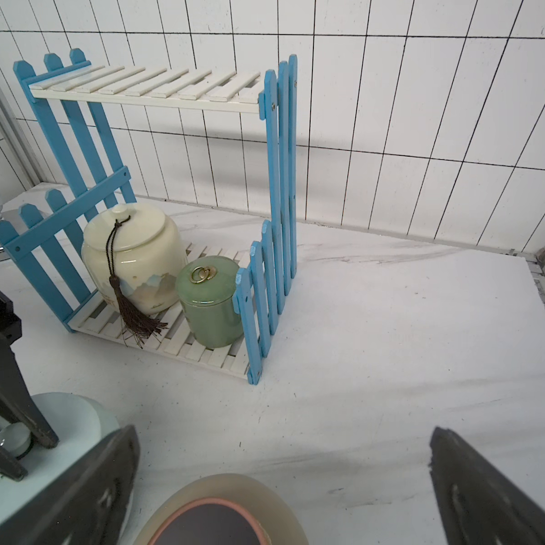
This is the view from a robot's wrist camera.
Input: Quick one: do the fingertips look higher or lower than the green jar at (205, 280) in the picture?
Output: lower
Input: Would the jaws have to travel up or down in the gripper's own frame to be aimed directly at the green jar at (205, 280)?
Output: down
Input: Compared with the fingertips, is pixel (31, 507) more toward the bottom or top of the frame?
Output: bottom
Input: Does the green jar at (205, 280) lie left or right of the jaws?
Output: left
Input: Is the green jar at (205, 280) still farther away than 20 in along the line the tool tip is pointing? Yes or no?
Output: no
